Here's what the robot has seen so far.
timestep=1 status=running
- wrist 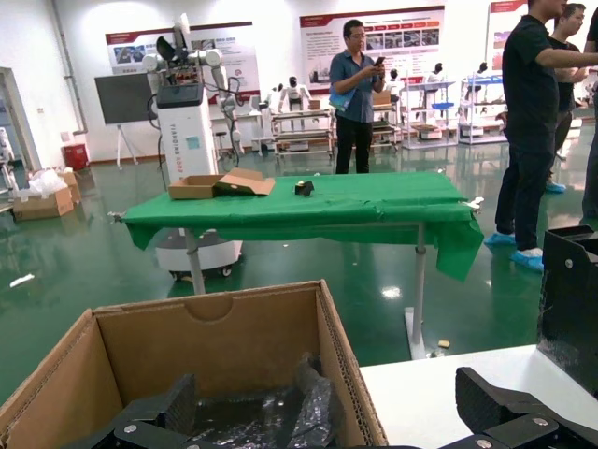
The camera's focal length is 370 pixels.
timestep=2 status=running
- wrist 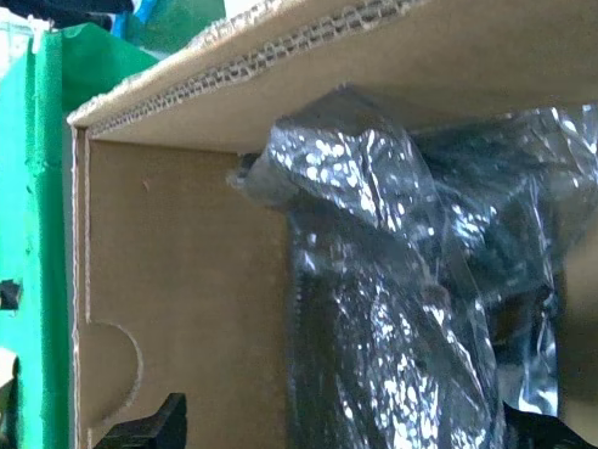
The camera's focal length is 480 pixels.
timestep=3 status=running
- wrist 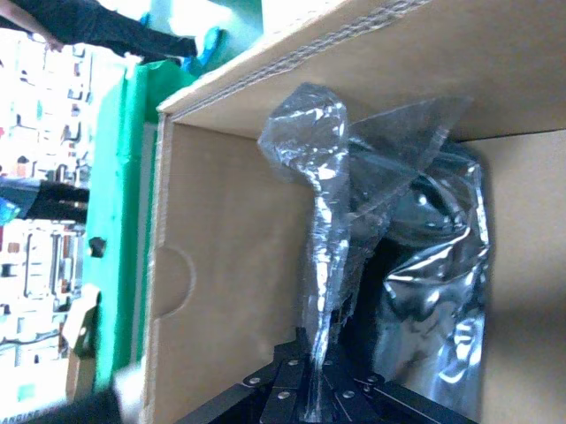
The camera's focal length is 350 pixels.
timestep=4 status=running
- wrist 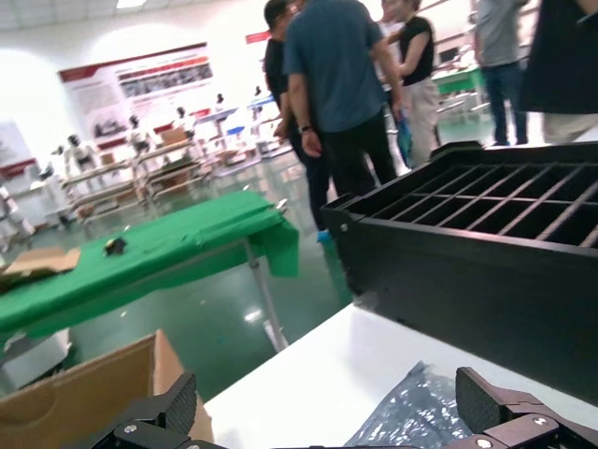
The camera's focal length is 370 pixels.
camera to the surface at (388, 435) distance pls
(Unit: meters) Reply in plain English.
I'd say 0.36 m.
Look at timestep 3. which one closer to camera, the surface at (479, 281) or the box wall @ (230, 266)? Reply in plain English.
The nearer one is the surface at (479, 281).
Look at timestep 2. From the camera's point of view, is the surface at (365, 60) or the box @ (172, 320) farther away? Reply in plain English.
I think the box @ (172, 320).
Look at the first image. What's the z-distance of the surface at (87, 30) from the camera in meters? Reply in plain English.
I'd say 5.59 m.
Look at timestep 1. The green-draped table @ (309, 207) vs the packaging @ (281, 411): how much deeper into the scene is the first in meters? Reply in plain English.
It's 0.84 m deeper.
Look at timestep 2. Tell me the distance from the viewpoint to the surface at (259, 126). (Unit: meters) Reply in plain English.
It's about 0.19 m away.
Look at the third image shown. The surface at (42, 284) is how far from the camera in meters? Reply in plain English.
About 5.31 m from the camera.
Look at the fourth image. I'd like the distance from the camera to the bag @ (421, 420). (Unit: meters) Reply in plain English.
Looks like 0.36 m.
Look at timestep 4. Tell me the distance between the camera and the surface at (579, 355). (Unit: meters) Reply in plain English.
It's roughly 0.31 m from the lens.
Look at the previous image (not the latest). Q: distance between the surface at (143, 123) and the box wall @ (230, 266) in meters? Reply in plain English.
roughly 0.85 m
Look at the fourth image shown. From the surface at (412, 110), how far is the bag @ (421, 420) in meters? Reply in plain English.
That's roughly 2.38 m.
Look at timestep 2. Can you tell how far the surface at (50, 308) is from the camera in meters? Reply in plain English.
Looks like 0.92 m.
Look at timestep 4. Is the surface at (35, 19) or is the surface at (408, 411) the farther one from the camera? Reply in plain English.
The surface at (35, 19) sits farther back.
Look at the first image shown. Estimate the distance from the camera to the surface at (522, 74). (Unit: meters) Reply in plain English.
The camera is 1.95 m from the surface at (522, 74).
